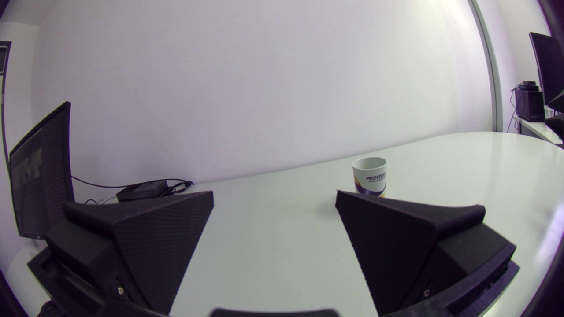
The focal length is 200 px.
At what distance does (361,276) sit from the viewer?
8.84 inches

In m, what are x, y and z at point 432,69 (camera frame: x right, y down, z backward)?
(0.794, -0.373, -0.709)

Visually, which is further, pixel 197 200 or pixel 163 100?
pixel 163 100

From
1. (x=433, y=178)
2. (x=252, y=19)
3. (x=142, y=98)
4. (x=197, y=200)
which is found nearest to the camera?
(x=197, y=200)

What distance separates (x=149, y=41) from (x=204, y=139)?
0.543 metres

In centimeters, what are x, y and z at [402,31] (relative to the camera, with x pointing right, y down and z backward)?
(60.3, -52.6, -68.5)

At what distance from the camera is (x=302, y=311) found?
0.191 metres

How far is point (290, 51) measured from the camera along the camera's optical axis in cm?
72.8

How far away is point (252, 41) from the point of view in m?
0.719

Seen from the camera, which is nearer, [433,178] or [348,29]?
[433,178]

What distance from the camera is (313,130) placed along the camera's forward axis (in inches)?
31.12

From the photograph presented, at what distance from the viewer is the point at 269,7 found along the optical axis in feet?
2.242

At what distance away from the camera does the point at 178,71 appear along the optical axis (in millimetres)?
739

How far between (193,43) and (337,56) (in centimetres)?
59.9

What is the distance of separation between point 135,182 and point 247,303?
0.932 m

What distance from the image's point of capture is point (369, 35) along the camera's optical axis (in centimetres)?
70.1

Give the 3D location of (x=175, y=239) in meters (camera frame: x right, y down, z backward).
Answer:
(-0.039, 0.038, -0.066)

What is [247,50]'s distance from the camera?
0.727 meters

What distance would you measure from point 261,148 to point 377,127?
507 millimetres

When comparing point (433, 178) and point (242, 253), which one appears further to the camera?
point (433, 178)

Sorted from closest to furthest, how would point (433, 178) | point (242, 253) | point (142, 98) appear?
point (242, 253)
point (433, 178)
point (142, 98)

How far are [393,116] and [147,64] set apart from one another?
1125 millimetres

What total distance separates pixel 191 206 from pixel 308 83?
0.743 meters
